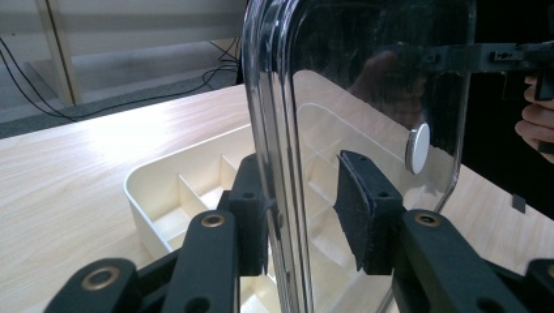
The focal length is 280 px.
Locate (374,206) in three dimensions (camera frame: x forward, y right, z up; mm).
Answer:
(73, 26, -13)

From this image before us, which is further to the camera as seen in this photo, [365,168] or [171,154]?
[171,154]

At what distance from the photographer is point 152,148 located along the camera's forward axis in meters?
0.384

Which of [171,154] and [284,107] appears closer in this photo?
[284,107]

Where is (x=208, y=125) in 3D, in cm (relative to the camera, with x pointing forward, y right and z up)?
(44.9, -10.7, 4.8)

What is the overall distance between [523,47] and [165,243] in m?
0.343

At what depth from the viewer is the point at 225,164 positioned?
333mm

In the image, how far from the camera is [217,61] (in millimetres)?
2058

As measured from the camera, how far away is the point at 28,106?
126.3 centimetres

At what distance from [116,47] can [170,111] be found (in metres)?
1.178

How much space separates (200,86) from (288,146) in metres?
1.905

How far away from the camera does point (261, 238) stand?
0.256ft

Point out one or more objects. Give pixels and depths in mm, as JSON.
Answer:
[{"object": "tray", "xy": [170, 196], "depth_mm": 303}]

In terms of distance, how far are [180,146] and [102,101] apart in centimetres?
135.9

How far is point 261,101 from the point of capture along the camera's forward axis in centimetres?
7.3

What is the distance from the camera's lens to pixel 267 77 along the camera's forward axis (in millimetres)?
70

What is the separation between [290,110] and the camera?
0.240 feet

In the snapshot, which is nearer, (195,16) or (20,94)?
(20,94)
